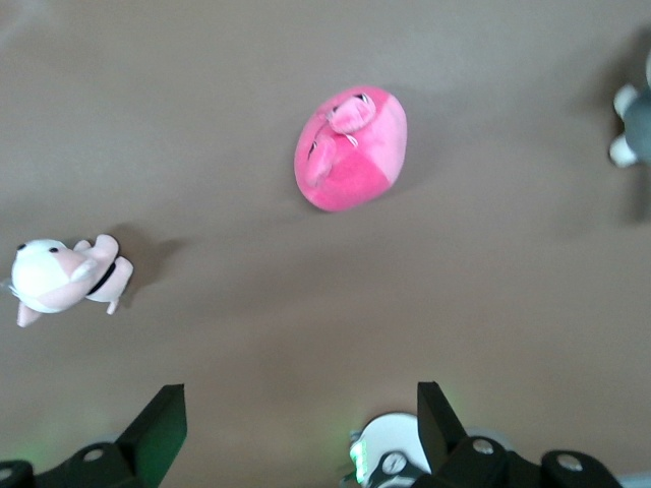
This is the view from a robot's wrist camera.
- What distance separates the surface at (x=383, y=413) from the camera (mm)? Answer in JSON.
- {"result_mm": 778}
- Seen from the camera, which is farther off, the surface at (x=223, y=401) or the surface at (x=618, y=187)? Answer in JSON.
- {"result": "surface at (x=223, y=401)"}
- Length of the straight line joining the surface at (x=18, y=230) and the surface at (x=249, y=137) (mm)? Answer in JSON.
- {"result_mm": 489}
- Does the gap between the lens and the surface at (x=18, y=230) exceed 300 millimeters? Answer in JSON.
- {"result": true}
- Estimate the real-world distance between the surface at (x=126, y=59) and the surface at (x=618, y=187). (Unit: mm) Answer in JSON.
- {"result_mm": 820}
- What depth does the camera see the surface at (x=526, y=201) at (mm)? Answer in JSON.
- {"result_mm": 640}
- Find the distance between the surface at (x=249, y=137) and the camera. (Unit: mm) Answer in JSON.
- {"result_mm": 653}
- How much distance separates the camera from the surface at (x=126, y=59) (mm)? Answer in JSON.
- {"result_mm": 636}
